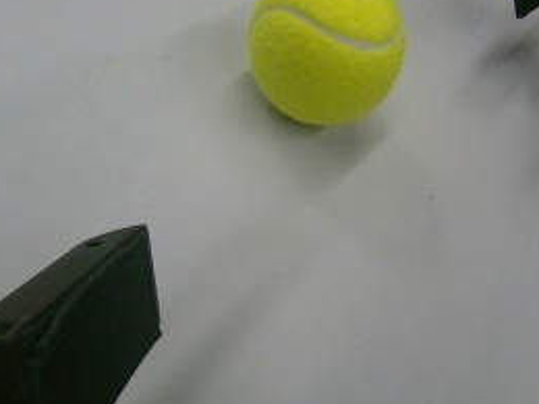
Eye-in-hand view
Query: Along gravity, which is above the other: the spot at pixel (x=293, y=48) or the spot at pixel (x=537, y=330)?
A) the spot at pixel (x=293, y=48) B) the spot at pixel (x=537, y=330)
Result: A
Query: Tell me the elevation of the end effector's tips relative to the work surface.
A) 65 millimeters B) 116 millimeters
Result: A
